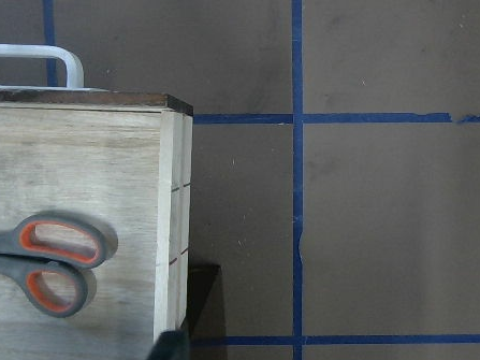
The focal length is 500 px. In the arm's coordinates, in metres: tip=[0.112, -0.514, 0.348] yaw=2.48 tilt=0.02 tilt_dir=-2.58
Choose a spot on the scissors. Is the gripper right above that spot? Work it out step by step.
Scissors: at (47, 254)
Spot straight below the gripper: (312, 184)
Gap right in the image ~ -0.207 m
Gap up in the image ~ -0.031 m
Image right, in the arm's axes = (cos(yaw), sin(yaw)) = (cos(2.48), sin(2.48)) = (-0.789, 0.614)
Image up, in the arm's axes = (-sin(yaw), cos(yaw)) = (-0.614, -0.789)
Move = gap right * image right + gap up * image up = -0.207 * (-0.789, 0.614) + (-0.031) * (-0.614, -0.789) = (0.182, -0.103) m
Target = tip + move = (0.112, -0.514) + (0.182, -0.103) = (0.294, -0.617) m
Length of the move = sqrt(0.182**2 + (-0.103)**2) = 0.209 m
Lined up (within 0.02 m)? 0.209 >= 0.02, so no
